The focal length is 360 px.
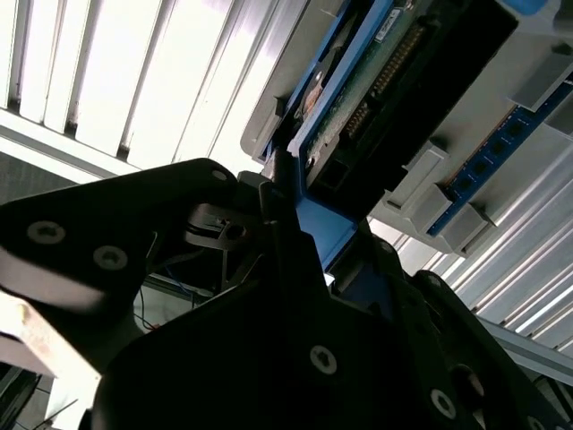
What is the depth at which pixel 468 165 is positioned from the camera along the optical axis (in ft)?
0.851

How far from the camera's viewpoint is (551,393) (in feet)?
4.741

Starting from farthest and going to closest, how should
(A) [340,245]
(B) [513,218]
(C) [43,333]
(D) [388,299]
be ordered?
(B) [513,218] > (A) [340,245] > (D) [388,299] > (C) [43,333]

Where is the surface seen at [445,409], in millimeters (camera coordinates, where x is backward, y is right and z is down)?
(-61, 28, 34)

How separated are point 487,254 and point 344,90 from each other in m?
0.261

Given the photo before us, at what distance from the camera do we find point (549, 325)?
36.4 cm

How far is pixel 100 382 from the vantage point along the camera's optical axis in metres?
0.053

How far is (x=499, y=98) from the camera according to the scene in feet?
0.772

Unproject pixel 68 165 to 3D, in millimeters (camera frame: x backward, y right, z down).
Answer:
(-274, -169, -37)

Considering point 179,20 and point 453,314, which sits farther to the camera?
point 179,20

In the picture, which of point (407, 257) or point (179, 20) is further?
point (407, 257)

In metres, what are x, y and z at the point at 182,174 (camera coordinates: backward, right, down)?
(-0.099, -0.029, -0.011)

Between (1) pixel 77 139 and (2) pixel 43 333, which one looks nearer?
(2) pixel 43 333

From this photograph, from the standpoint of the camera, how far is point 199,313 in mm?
69

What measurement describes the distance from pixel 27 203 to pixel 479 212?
29.0 cm

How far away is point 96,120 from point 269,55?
135mm

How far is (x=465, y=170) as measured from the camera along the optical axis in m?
0.260

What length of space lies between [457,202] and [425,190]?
0.98 inches

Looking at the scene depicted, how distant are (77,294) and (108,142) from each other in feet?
0.772

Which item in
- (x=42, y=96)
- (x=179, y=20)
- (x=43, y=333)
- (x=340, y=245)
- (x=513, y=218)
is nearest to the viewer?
(x=43, y=333)

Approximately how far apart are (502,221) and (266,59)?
234mm

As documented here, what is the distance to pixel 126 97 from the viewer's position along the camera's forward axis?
248 millimetres

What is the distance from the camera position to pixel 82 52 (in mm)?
232
